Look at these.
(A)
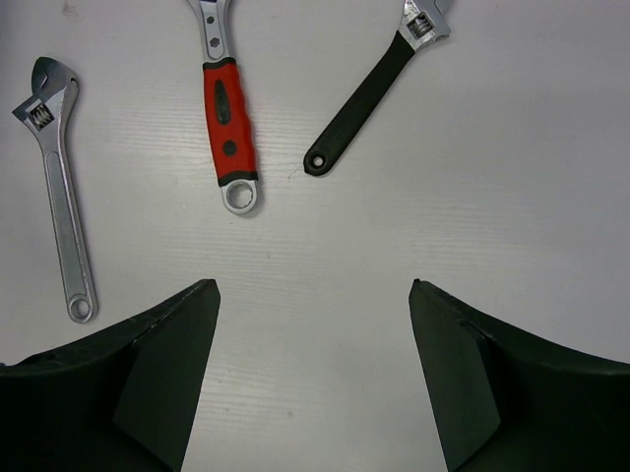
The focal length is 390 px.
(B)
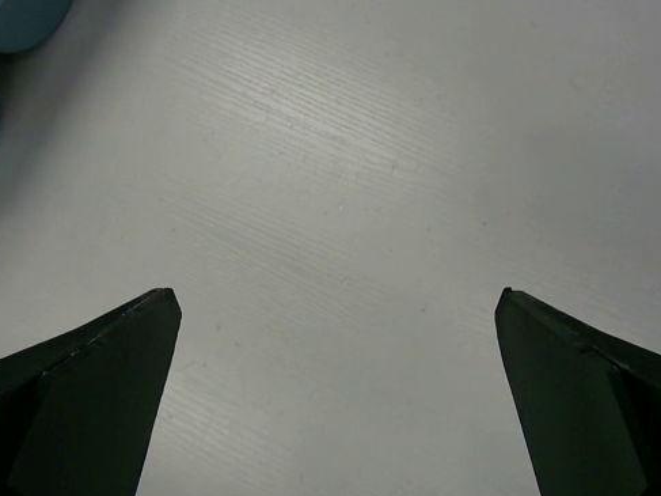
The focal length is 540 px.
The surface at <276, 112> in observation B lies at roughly 37.4 centimetres from the camera.
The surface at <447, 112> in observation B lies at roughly 35.6 centimetres from the camera.
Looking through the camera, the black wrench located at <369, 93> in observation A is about 31.1 centimetres away.
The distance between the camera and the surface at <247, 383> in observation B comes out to 35.9 centimetres.
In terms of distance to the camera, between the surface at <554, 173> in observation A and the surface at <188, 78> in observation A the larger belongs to the surface at <188, 78> in observation A.
